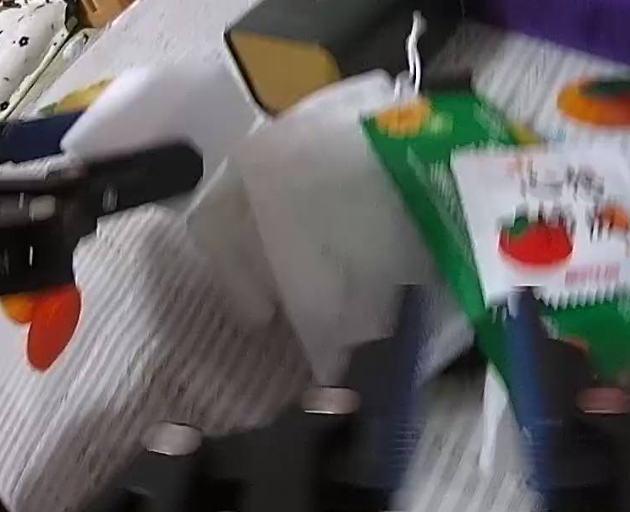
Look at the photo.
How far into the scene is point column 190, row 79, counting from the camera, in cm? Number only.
17.6
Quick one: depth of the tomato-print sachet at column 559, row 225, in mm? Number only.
144
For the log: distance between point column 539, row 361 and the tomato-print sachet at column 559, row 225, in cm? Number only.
7.3
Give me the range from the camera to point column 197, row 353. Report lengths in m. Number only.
0.223
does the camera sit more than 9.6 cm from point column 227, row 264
yes
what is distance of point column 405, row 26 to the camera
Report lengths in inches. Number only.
9.4
